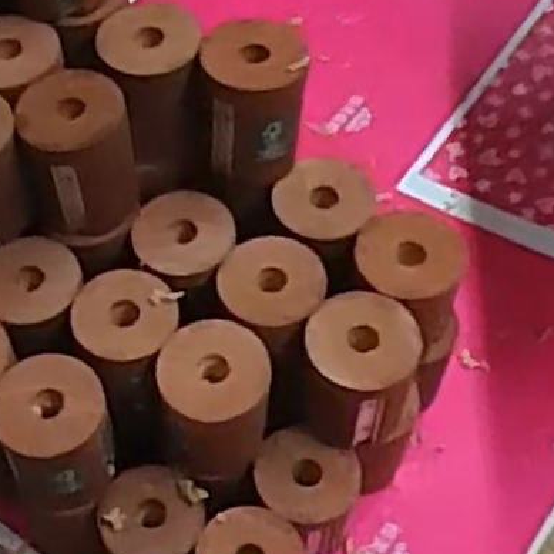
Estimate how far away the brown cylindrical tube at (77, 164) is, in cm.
74.9
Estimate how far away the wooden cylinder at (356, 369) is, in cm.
72.9
